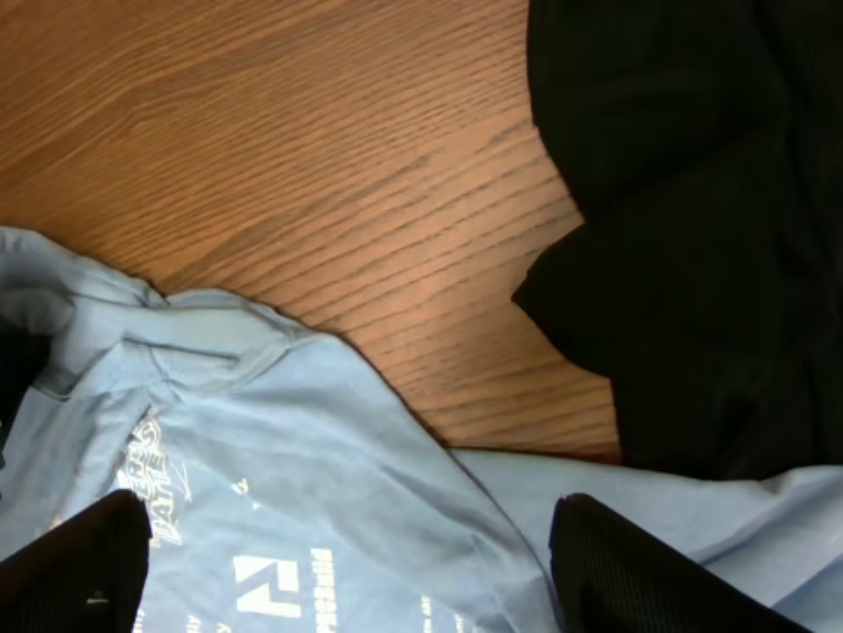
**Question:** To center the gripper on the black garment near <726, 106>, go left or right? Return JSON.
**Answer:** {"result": "right"}

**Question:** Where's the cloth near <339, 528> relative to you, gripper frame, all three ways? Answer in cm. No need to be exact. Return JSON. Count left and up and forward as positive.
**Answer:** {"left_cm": 1, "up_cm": -18, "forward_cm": 18}

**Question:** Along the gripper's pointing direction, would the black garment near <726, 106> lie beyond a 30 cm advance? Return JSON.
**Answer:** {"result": false}

